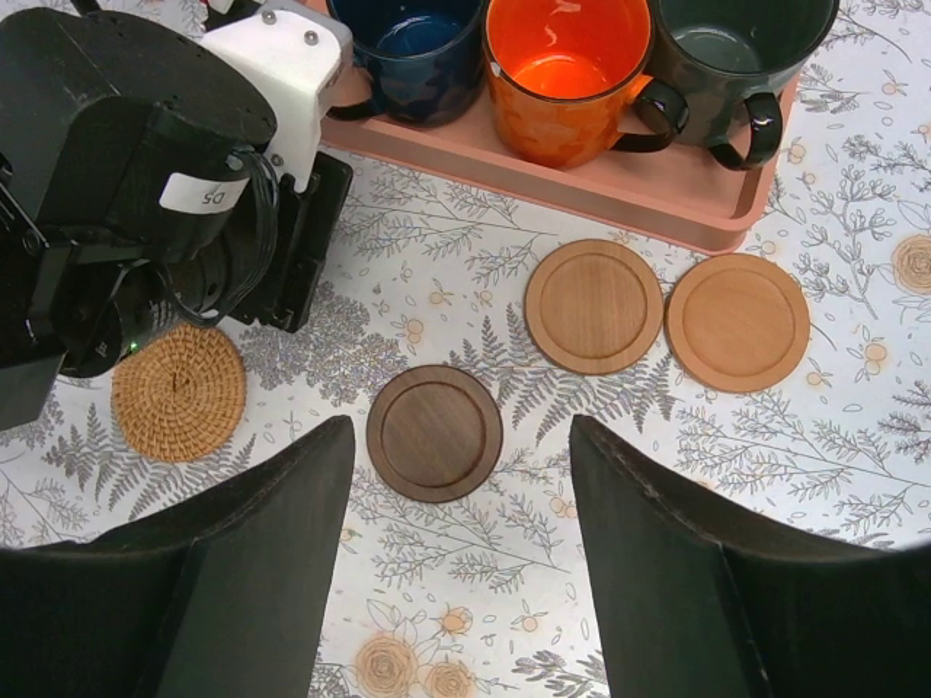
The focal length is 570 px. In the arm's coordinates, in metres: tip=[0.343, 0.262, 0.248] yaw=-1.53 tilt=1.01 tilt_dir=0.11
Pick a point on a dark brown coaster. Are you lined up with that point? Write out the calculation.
Dark brown coaster: pixel (434, 432)
Spot straight below the gripper: (500, 432)
Offset right in the image ≈ -0.043 m
Offset up in the image ≈ 0.000 m
Image right, in the arm's axes = (cos(yaw), sin(yaw)) = (cos(-1.53), sin(-1.53)) = (0.041, -0.999)
Image up, in the arm's axes = (-sin(yaw), cos(yaw)) = (0.999, 0.041)
Move = offset right × image right + offset up × image up = -0.043 × (0.041, -0.999) + 0.000 × (0.999, 0.041) = (-0.002, 0.043) m
Target = tip + move = (0.343, 0.262) + (-0.002, 0.043) = (0.341, 0.305) m
Distance to move = √((-0.002)² + 0.043²) = 0.043 m
Lined up (within 0.02 m)? 0.043 ≥ 0.02, so no
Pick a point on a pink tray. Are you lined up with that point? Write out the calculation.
Pink tray: pixel (674, 195)
Spot straight below the gripper: (500, 432)
Offset right in the image ≈ 0.113 m
Offset up in the image ≈ 0.152 m
Image right, in the arm's axes = (cos(yaw), sin(yaw)) = (cos(-1.53), sin(-1.53)) = (0.041, -0.999)
Image up, in the arm's axes = (-sin(yaw), cos(yaw)) = (0.999, 0.041)
Move = offset right × image right + offset up × image up = 0.113 × (0.041, -0.999) + 0.152 × (0.999, 0.041) = (0.156, -0.107) m
Target = tip + move = (0.343, 0.262) + (0.156, -0.107) = (0.499, 0.155) m
Distance to move = √(0.156² + (-0.107)²) = 0.189 m
Lined up (within 0.02 m)? 0.189 ≥ 0.02, so no
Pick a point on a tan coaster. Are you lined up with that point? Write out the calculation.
Tan coaster: pixel (179, 391)
Spot straight below the gripper: (500, 432)
Offset right in the image ≈ -0.220 m
Offset up in the image ≈ 0.026 m
Image right, in the arm's axes = (cos(yaw), sin(yaw)) = (cos(-1.53), sin(-1.53)) = (0.041, -0.999)
Image up, in the arm's axes = (-sin(yaw), cos(yaw)) = (0.999, 0.041)
Move = offset right × image right + offset up × image up = -0.220 × (0.041, -0.999) + 0.026 × (0.999, 0.041) = (0.017, 0.221) m
Target = tip + move = (0.343, 0.262) + (0.017, 0.221) = (0.360, 0.483) m
Distance to move = √(0.017² + 0.221²) = 0.222 m
Lined up (within 0.02 m)? 0.222 ≥ 0.02, so no
